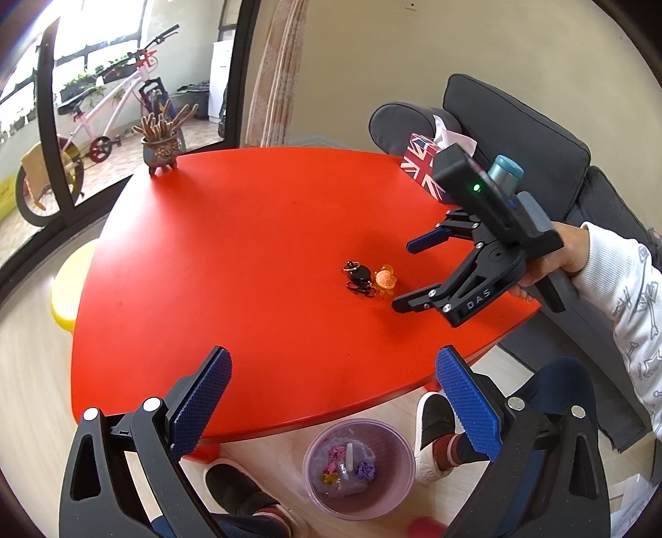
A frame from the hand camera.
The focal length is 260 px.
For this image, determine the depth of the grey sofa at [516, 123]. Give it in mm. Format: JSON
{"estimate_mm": 742}

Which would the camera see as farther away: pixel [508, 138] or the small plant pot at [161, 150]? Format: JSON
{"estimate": "pixel [508, 138]"}

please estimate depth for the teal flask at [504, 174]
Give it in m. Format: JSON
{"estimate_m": 0.368}

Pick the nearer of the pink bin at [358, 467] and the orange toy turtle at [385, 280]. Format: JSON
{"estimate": "orange toy turtle"}

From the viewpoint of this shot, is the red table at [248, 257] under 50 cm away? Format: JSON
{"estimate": true}

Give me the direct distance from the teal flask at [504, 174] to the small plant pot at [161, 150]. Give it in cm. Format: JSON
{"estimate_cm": 62.4}

